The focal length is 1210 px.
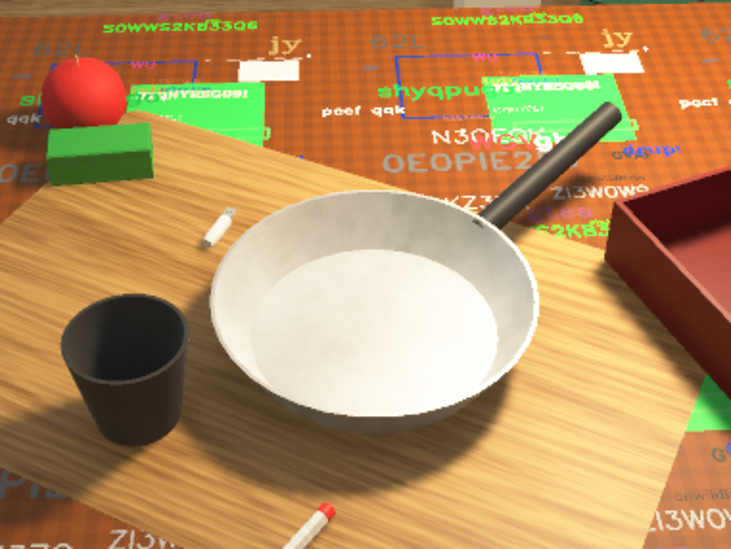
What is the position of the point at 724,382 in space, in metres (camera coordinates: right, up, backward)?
(0.257, -0.078, -0.873)

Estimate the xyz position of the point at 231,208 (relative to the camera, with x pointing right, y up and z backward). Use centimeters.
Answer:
(-11.3, 5.6, -101.5)

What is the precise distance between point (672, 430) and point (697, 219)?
0.219m

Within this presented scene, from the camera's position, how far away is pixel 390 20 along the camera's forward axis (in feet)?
4.130

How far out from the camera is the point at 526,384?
2.893ft

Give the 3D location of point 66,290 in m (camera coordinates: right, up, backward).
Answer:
(-0.235, -0.013, -0.954)

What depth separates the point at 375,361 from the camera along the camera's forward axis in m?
0.893

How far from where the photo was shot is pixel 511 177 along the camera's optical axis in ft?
3.485

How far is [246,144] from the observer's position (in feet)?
3.596

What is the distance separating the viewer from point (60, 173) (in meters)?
1.041

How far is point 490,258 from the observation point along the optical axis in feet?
3.089

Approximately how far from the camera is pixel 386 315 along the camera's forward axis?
928 mm

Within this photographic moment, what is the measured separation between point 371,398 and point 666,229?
0.973ft

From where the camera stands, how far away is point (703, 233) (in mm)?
1002
